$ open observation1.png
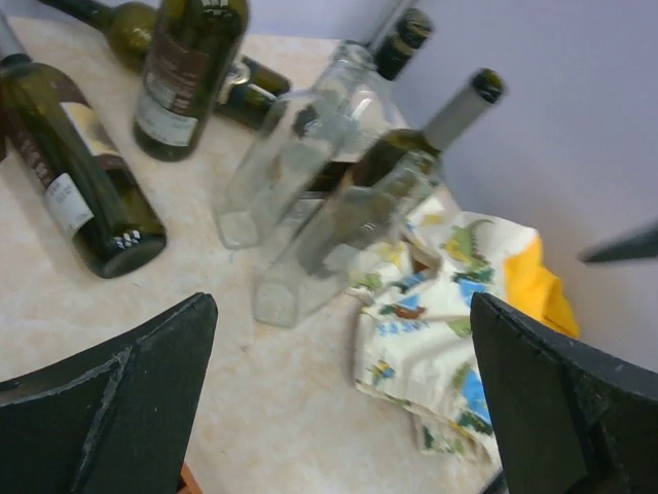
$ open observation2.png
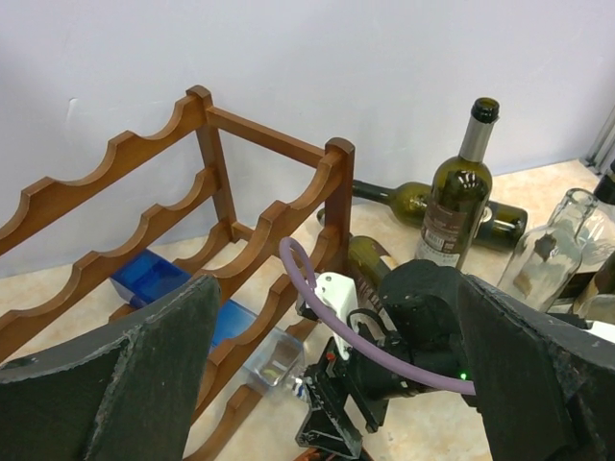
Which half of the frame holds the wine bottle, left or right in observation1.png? Left.
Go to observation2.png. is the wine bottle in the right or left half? Right.
